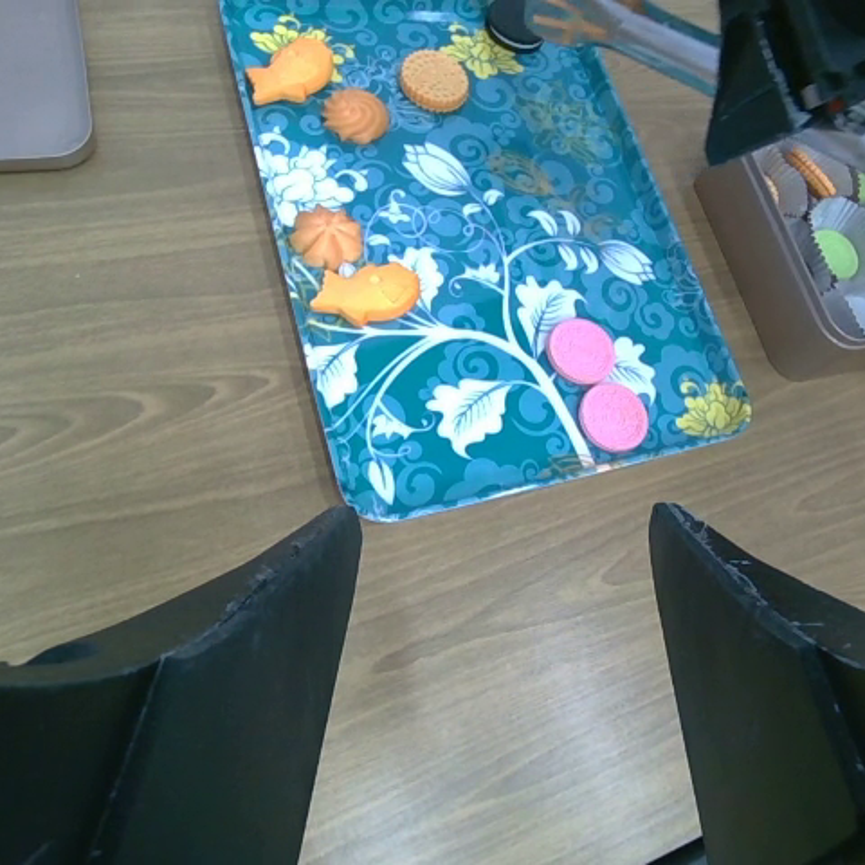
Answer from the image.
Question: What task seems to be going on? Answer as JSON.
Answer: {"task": "moving cookies between a tray and a box with tongs"}

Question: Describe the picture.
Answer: A patterned teal tray with assorted cookies sits on a wooden table, with a box of treats in paper cups to the right, tongs at the top right and dark gripper fingers in the foreground.

Question: Not the length, the width: how wide is the round orange cookie at (435, 81)?
Answer: 0.046 meters or so.

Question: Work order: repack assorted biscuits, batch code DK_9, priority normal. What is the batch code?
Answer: The batch code is DK_9.

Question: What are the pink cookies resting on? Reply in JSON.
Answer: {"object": "pink cookies", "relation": "on", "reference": "teal floral tray"}

